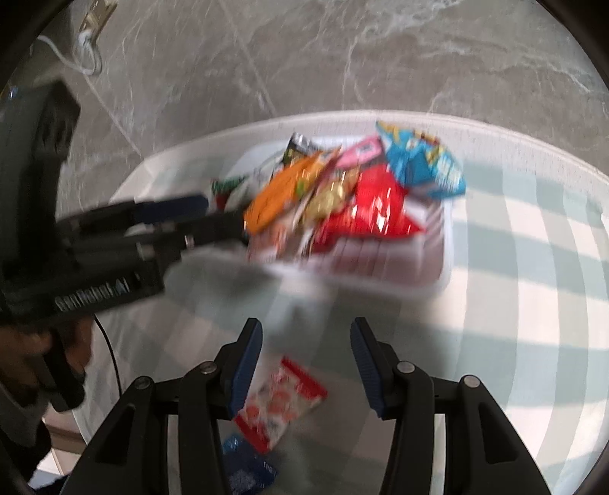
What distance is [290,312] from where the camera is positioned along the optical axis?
0.194 metres

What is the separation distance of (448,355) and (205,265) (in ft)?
0.843

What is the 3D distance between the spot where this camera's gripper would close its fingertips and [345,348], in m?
0.053

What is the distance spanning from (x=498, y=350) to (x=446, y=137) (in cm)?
22.7

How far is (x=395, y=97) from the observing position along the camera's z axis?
0.677 ft

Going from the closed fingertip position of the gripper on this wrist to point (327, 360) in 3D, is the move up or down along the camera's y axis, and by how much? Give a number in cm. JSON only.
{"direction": "down", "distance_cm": 3.7}

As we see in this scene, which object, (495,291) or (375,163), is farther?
(375,163)

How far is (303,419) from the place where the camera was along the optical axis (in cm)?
14.3

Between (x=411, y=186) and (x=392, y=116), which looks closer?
(x=411, y=186)

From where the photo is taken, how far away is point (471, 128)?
0.593ft

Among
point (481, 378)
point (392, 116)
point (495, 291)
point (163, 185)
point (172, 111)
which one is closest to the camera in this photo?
point (481, 378)

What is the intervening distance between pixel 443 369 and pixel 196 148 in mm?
510

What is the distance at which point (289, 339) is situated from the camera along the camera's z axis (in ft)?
0.596

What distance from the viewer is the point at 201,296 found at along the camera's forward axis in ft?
0.768

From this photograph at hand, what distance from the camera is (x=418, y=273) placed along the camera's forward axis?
0.562 ft

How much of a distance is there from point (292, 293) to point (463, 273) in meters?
0.148

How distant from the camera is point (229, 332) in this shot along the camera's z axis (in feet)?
0.658

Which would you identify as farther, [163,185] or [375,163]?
[163,185]

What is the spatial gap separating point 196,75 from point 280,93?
5.95 inches

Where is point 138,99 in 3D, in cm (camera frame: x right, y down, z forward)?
(-35.0, -34.1, 30.7)

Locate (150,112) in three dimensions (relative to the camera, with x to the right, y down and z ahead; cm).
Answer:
(-32.8, -31.6, 33.7)

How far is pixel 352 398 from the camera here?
0.467ft

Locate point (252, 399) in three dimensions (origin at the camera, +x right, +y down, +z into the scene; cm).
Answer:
(-3.9, 10.3, 15.1)

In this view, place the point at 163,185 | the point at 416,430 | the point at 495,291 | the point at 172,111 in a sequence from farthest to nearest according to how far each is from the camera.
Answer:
1. the point at 163,185
2. the point at 172,111
3. the point at 495,291
4. the point at 416,430

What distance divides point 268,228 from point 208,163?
30.4 cm

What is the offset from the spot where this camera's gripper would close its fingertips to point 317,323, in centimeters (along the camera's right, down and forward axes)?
(0.9, 1.3, 5.3)

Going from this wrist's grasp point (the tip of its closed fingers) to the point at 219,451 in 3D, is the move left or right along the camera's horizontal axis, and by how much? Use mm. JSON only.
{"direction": "left", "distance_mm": 24}
